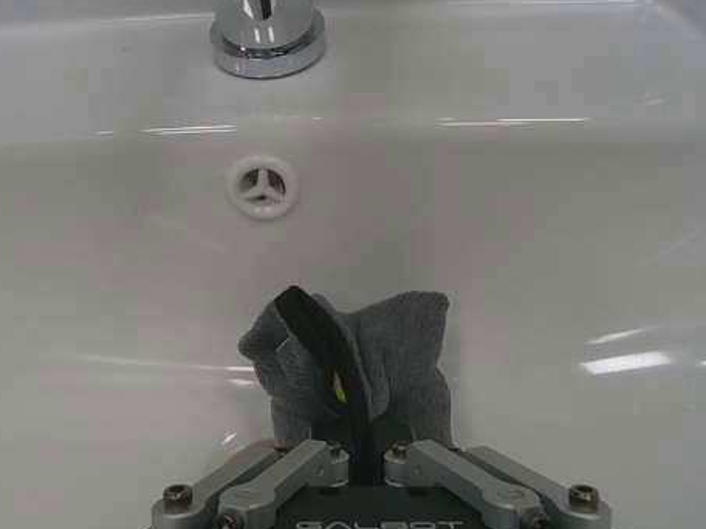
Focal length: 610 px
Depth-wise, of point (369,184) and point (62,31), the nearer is point (369,184).
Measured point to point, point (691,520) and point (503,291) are 0.118 m apart.
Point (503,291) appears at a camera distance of 0.271 m.
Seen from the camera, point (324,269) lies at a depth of 0.269 m.
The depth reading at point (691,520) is 0.240 m.
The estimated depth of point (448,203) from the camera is 0.253 m.
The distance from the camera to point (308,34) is 0.263 m.
